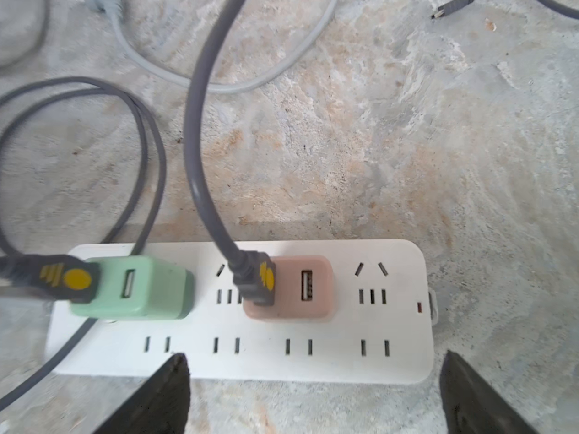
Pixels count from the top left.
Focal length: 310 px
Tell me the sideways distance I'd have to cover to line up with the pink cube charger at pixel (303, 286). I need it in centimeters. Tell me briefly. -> Estimate: 0.4 cm left.
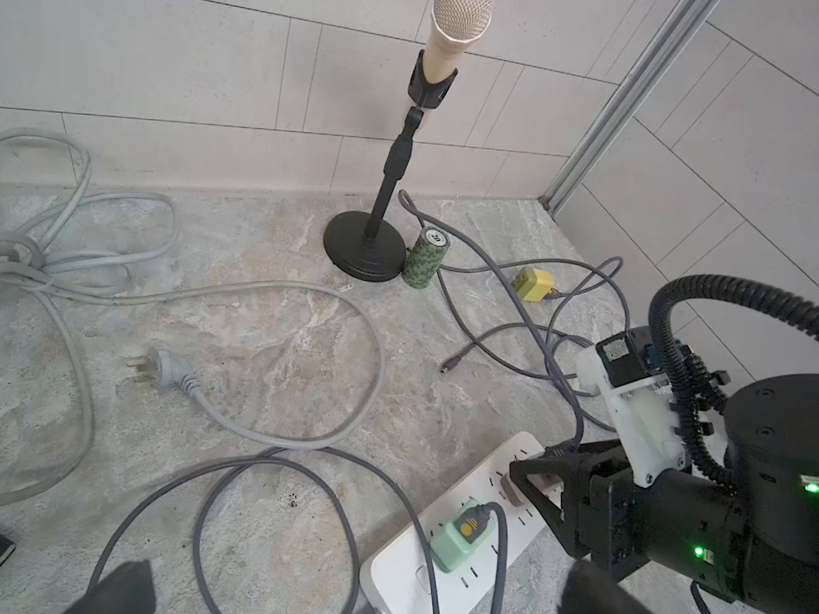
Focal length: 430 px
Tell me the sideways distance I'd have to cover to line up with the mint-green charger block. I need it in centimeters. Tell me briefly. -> Estimate: 7.6 cm right.
